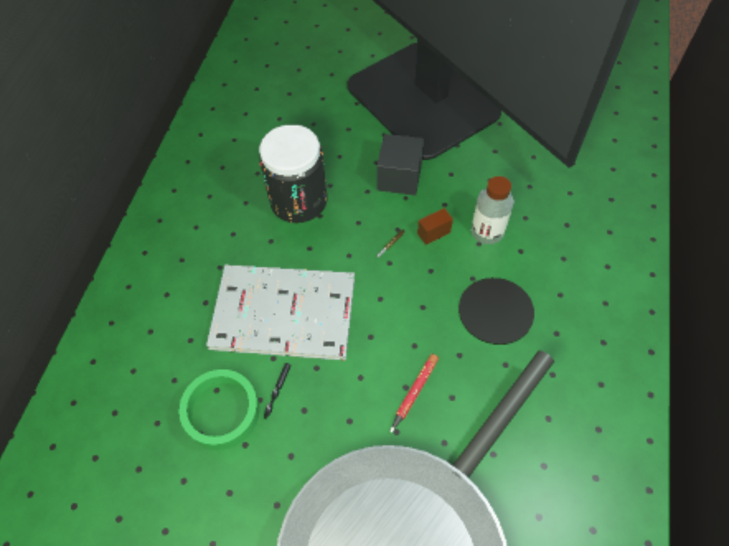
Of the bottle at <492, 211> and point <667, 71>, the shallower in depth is the bottle at <492, 211>.
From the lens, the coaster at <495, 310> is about 84.3 cm away.
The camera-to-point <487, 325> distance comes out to 83.3 cm.
